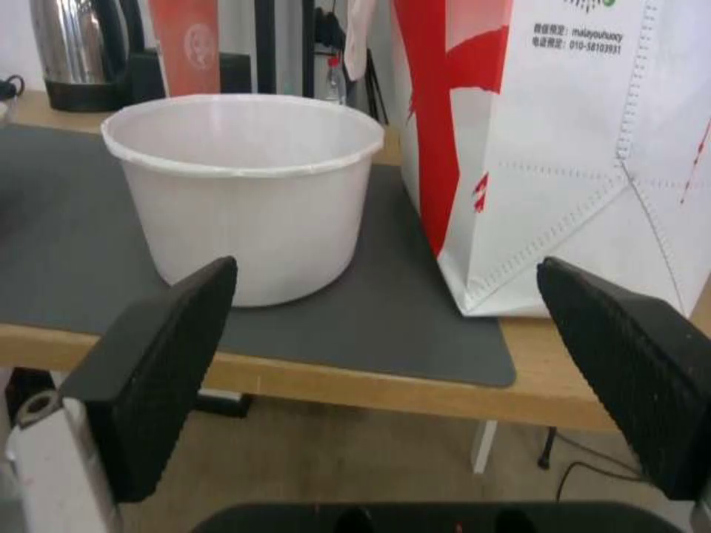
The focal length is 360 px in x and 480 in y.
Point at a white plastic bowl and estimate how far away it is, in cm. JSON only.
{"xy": [255, 178], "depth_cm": 22.0}
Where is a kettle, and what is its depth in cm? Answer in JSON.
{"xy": [87, 38], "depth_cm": 69.9}
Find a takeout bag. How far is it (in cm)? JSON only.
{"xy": [554, 117], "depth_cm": 23.6}
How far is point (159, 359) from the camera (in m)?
0.078
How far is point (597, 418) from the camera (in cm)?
22.7
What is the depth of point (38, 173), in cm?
46.4
